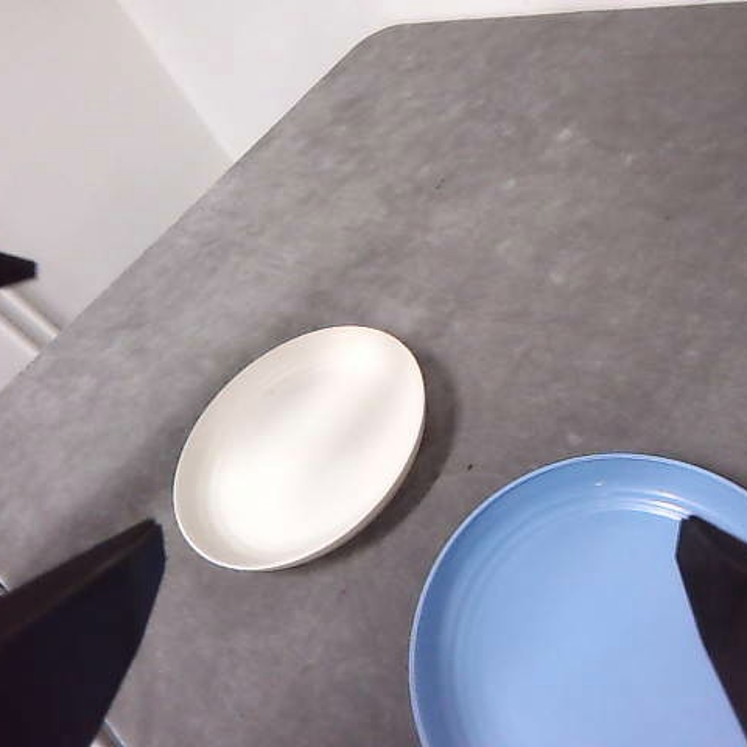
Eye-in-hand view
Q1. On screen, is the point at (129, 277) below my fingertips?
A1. No.

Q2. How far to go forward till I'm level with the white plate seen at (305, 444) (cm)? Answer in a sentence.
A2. To be level with the white plate seen at (305, 444), the gripper must still advance 35.3 cm.

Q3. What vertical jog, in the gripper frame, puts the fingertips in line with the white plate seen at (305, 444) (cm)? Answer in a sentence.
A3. In the gripper frame, the vertical correction needed to align with the white plate seen at (305, 444) is 16.2 cm down.

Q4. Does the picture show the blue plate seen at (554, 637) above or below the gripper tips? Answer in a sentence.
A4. The blue plate seen at (554, 637) appears below the gripper tips in the picture.

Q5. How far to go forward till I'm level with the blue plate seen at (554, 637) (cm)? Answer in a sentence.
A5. To be level with the blue plate seen at (554, 637), the gripper must still advance 17.8 cm.

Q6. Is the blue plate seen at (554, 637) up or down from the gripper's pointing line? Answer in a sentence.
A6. In the tool frame, the vertical direction toward the blue plate seen at (554, 637) is down.

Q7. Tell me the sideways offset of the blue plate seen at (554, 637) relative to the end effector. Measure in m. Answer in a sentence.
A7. Centering the tool tip on the blue plate seen at (554, 637) calls for a sideways translation of 0.067 m to the right.

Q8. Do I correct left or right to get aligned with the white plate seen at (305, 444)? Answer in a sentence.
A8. To bring the tool in line with the white plate seen at (305, 444), nudge it left.

